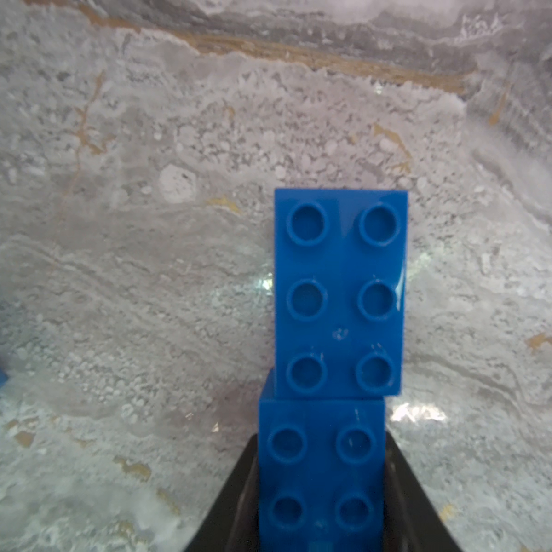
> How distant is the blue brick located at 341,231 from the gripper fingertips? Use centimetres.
The blue brick located at 341,231 sits 6.4 centimeters from the gripper's fingertips.
